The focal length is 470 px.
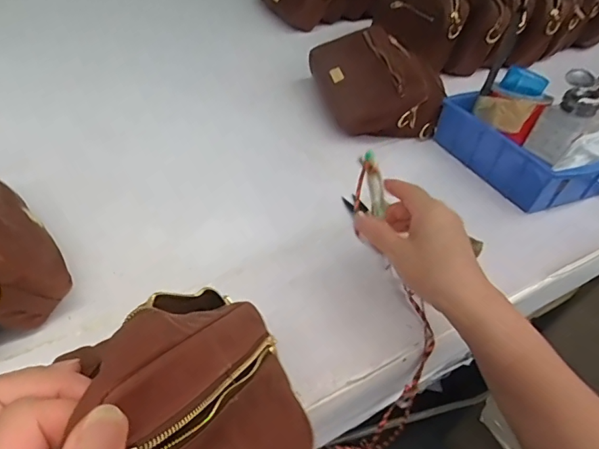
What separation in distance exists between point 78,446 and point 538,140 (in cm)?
65.9

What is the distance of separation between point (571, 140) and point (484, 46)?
0.348 m

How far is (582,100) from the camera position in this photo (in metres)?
0.606

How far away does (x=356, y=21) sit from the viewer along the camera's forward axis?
1.065 metres

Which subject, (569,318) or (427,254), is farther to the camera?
(569,318)

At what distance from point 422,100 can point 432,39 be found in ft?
0.875

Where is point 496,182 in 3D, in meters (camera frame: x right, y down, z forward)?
(0.250, -0.051, 0.641)

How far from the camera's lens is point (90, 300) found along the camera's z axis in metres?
0.412

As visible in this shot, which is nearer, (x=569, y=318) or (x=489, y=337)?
(x=489, y=337)

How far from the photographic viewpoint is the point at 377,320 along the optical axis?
463 mm

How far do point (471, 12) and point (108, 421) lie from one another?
36.36 inches

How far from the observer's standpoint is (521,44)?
1.013 m

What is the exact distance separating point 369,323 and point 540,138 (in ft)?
1.182

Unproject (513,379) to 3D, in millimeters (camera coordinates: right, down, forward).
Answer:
(158, 117, 362)

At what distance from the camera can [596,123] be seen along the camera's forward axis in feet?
2.002

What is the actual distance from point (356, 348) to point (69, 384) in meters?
0.318

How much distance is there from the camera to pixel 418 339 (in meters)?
0.428

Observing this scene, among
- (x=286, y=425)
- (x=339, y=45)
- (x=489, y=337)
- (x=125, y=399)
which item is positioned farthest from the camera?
(x=339, y=45)

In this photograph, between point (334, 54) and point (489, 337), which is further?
point (334, 54)

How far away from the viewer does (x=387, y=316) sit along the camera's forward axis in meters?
0.462

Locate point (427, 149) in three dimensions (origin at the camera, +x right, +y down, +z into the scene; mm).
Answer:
(182, -106, 711)

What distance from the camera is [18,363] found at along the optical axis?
353 mm

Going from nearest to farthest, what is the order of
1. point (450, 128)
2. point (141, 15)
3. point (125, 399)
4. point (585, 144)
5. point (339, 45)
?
point (125, 399) → point (585, 144) → point (450, 128) → point (339, 45) → point (141, 15)
